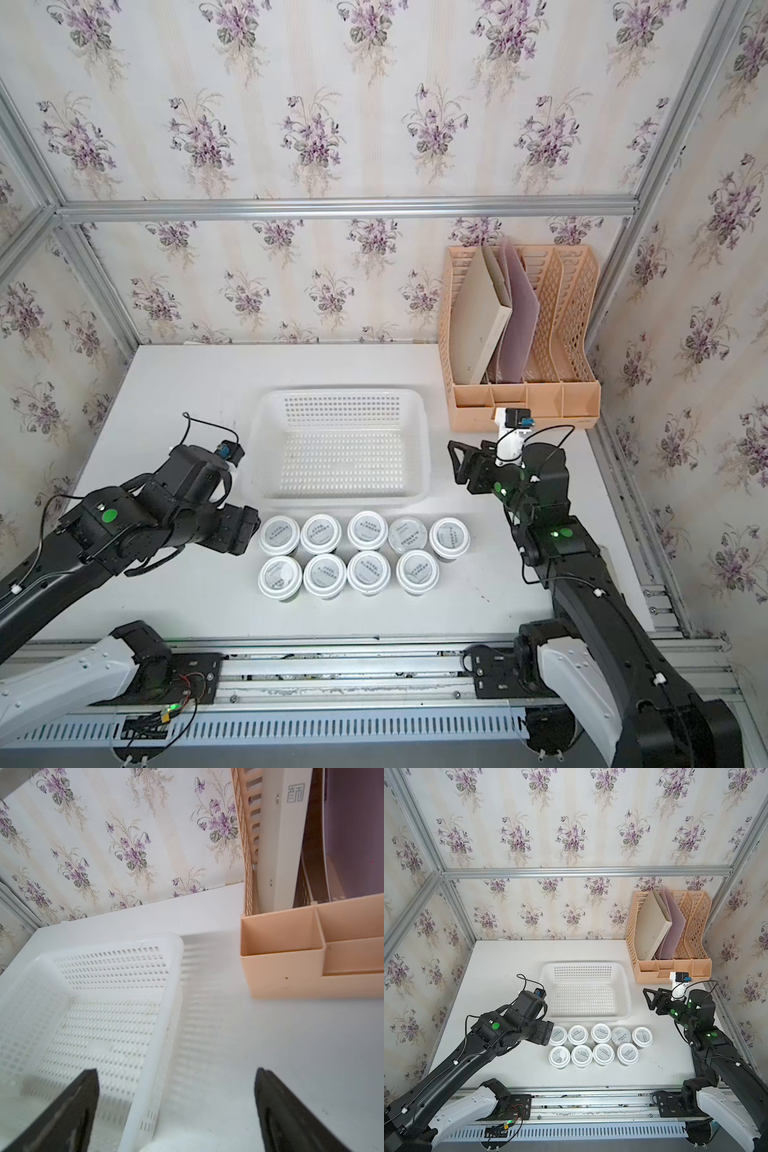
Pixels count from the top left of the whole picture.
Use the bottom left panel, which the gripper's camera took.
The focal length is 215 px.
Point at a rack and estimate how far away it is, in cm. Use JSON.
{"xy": [328, 981], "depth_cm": 24.9}
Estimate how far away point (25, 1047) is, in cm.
40.0
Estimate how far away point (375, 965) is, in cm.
24.2
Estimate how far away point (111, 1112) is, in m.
0.293
